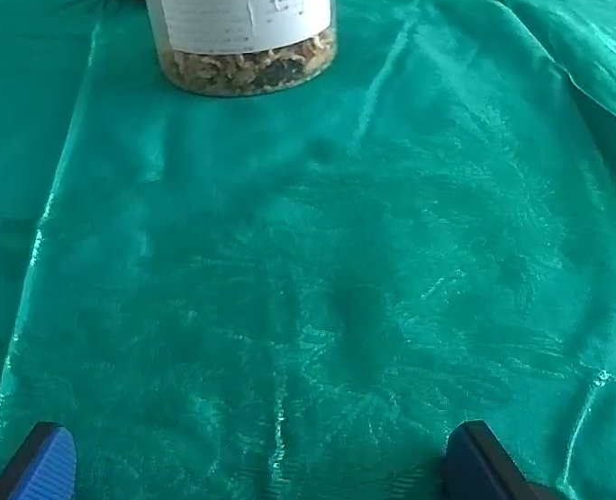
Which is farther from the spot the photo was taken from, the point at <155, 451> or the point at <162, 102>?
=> point at <162, 102>
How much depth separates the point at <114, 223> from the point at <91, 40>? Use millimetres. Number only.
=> 98
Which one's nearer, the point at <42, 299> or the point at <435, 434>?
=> point at <435, 434>
